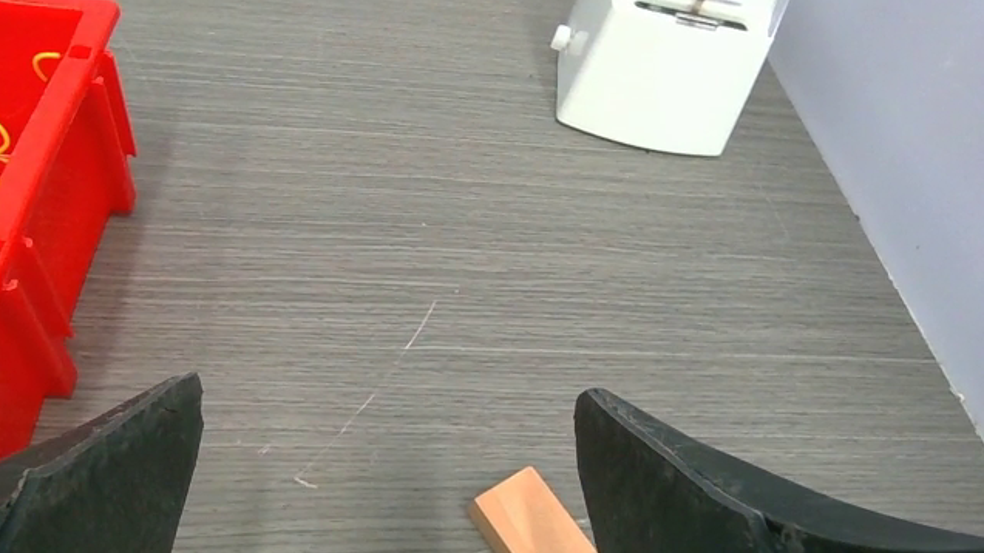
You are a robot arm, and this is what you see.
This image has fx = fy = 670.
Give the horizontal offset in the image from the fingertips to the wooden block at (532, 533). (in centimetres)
That's 4.7 cm right.

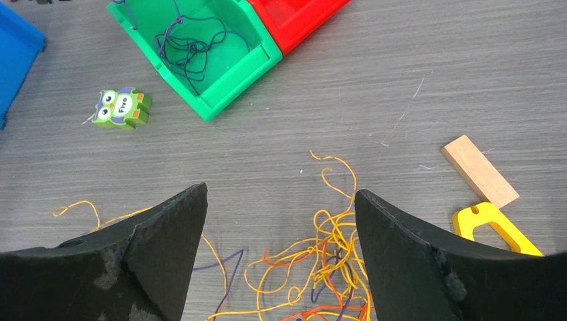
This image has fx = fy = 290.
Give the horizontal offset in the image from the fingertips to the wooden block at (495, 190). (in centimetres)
That's 20.2 cm right.

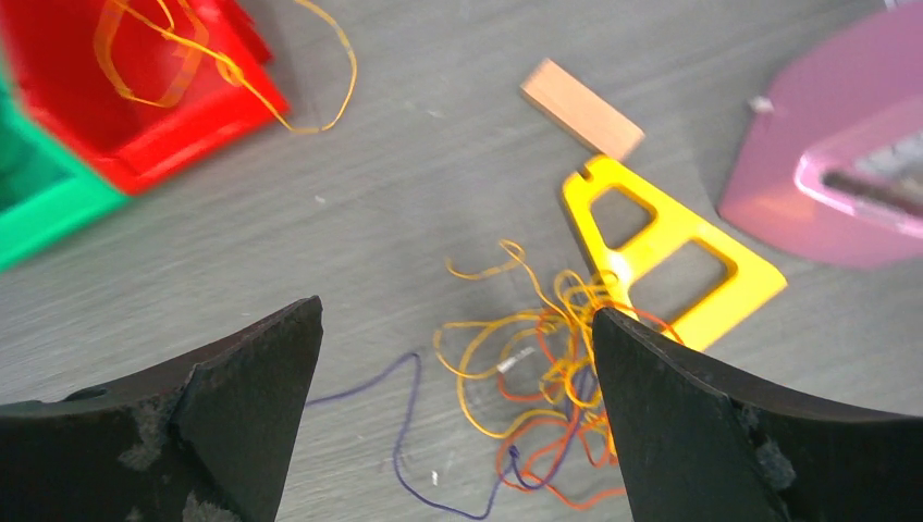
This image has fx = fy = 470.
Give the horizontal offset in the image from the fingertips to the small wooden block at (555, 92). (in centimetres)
That's 5.9 cm right.

